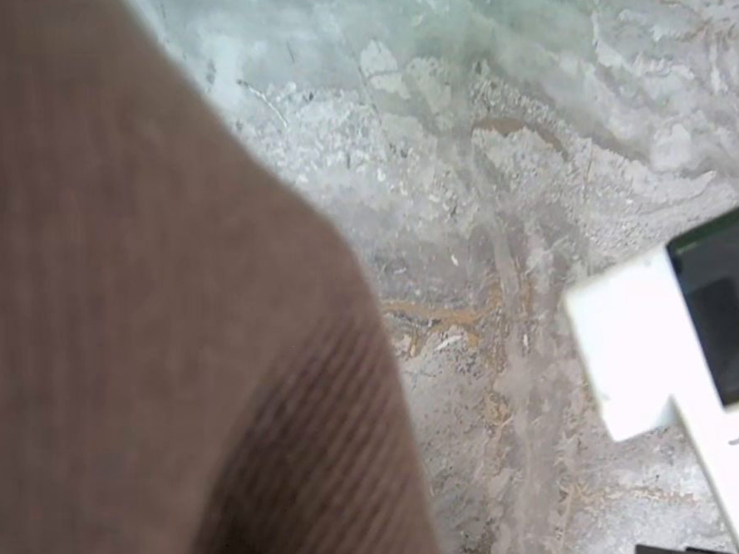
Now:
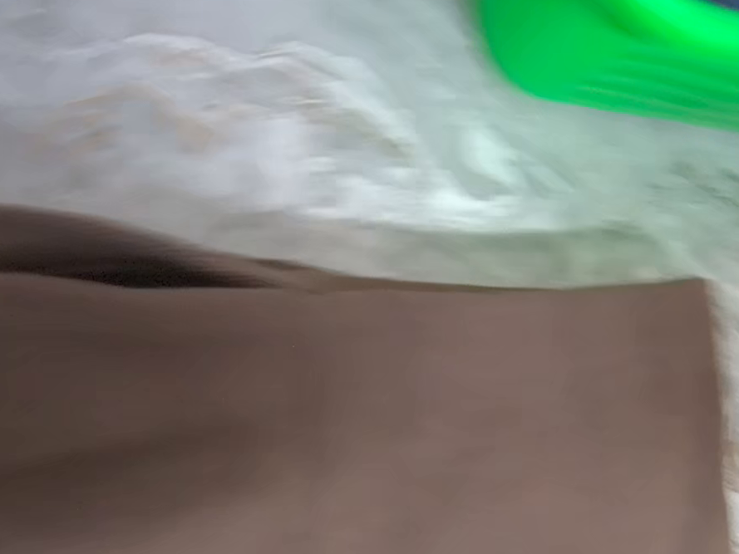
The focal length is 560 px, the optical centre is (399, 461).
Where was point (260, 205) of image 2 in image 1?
out of view
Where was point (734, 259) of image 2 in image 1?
out of view
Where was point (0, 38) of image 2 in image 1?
out of view
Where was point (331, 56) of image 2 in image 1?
out of view
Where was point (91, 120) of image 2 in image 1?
out of view
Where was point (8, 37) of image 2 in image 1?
out of view
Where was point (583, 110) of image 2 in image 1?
out of view
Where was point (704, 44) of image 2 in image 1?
out of view
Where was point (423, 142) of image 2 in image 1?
out of view
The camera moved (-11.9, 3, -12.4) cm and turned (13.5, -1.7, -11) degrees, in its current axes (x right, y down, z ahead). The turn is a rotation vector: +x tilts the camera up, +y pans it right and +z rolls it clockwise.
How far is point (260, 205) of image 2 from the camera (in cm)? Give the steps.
Match in image 1: out of view, so can't triangulate
Depth by eye ≈ 22.3 cm
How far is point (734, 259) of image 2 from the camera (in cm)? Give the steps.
Match in image 1: out of view, so can't triangulate
Depth by eye ≈ 34.0 cm
